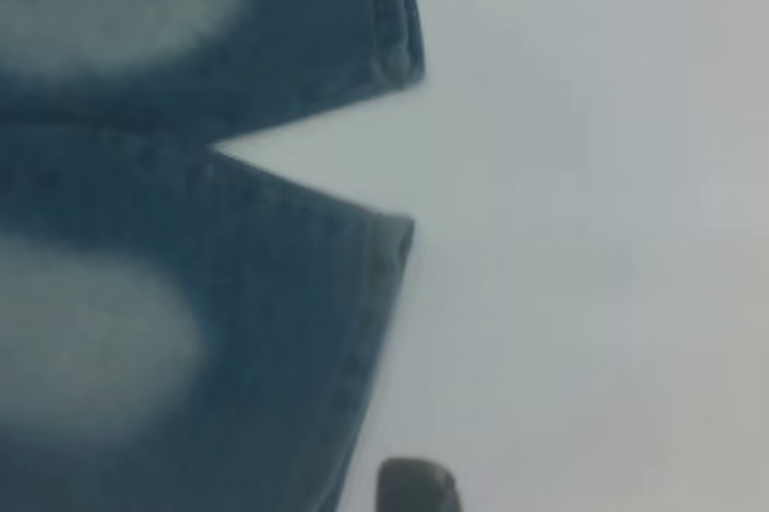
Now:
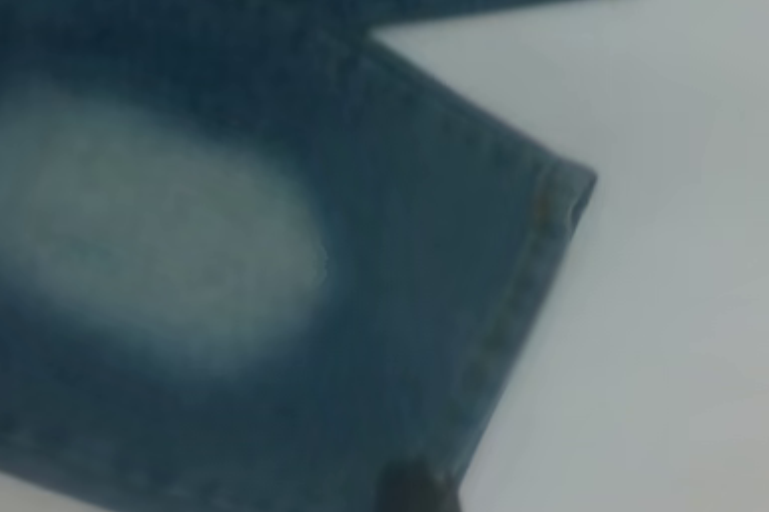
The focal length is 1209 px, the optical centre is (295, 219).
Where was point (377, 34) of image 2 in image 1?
[215, 147]
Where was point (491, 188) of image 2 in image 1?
[327, 247]
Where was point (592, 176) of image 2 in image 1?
[411, 221]
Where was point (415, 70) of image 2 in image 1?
[250, 169]
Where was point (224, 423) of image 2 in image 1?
[123, 481]
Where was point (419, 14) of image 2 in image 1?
[247, 128]
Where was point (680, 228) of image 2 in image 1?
[487, 250]
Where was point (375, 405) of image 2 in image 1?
[256, 439]
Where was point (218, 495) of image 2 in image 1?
out of view
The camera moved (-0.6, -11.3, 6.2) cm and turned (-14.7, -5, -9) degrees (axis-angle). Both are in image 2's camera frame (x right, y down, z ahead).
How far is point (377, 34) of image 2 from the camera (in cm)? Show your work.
Match in image 1: (215, 147)
Lens distortion: small
Without the rotation = (215, 147) rotated by (14.7, 5, 9) degrees = (358, -179)
Disparity in y = -179 - 34 = -213 px
Pixels from centre = -179 - 219 = -398 px
Depth = (focal length * move down - pixels from centre * move ahead) / disparity = (1209 * (-11.3) - (-398) * 6.2) / (-213) = (-13661.7 - (-2467.6)) / (-213) = -11194.1 / (-213) = 52.6 cm
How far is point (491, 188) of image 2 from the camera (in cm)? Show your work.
Match in image 1: (327, 247)
Lens distortion: small
Without the rotation = (327, 247) rotated by (14.7, 5, 9) degrees = (456, -55)
Disparity in y = -55 - 188 = -243 px
Pixels from centre = -55 - 219 = -274 px
Depth = (focal length * move down - pixels from centre * move ahead) / disparity = (1209 * (-11.3) - (-274) * 6.2) / (-243) = (-13661.7 - (-1698.8)) / (-243) = -11962.9 / (-243) = 49.2 cm
